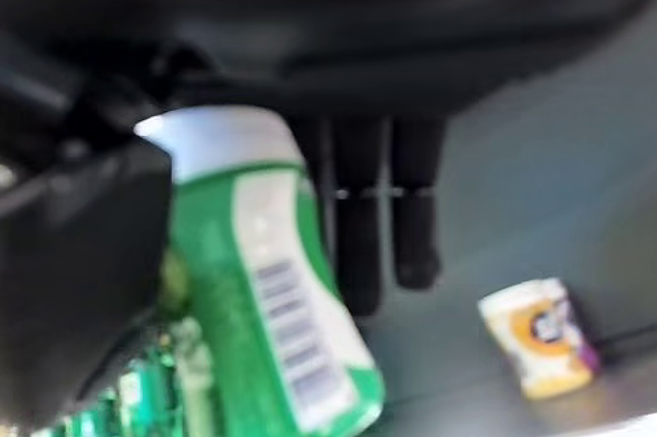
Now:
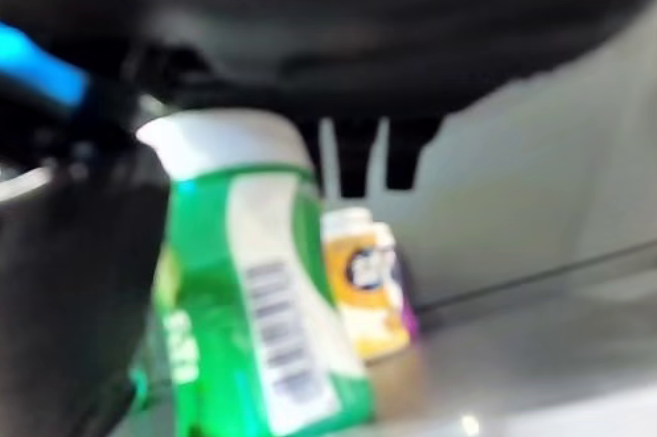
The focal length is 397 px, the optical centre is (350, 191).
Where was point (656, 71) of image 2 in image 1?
out of view
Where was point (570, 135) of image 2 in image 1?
out of view
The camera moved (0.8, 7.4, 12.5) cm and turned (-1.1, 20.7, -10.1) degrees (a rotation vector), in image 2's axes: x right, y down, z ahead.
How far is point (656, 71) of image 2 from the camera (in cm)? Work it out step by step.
Same point in image 1: out of view, so can't triangulate
Depth by eye: about 27.7 cm
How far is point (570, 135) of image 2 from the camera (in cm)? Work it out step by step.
Same point in image 1: out of view, so can't triangulate
Depth by eye: about 29.0 cm
